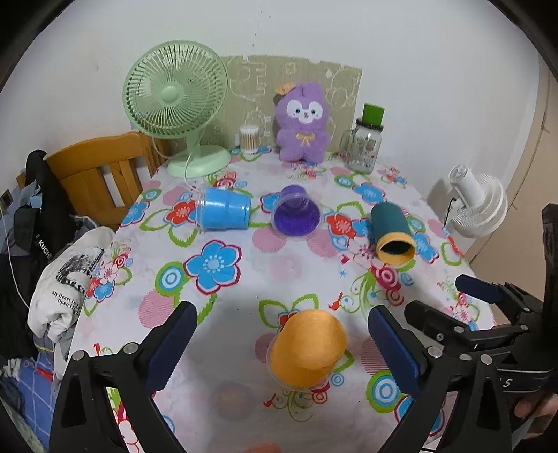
(1) How far from the floral tablecloth at column 244, row 275 is the spot at column 100, row 191? [centimeters] Answer in a sentence.
Solution: The estimated distance from the floral tablecloth at column 244, row 275 to the spot at column 100, row 191 is 73.8 centimetres.
(2) Which is closer to the camera if you compare the spot at column 168, row 223 and the spot at column 428, row 344? Answer in a sentence.
Solution: Out of the spot at column 168, row 223 and the spot at column 428, row 344, closest to the camera is the spot at column 428, row 344.
(3) What's the camera's distance to the floral tablecloth at column 244, row 275? [centimeters] Answer in a sentence.
Solution: In camera coordinates, the floral tablecloth at column 244, row 275 has a depth of 28.6 centimetres.
(4) does the spot at column 201, row 270 sit further than 10 centimetres away from the lens
Reply YES or NO.
Solution: YES
(5) Give me the depth of the spot at column 253, row 138. [centimeters] Answer in a sentence.
Solution: From where the picture was taken, the spot at column 253, row 138 is about 53.1 centimetres away.
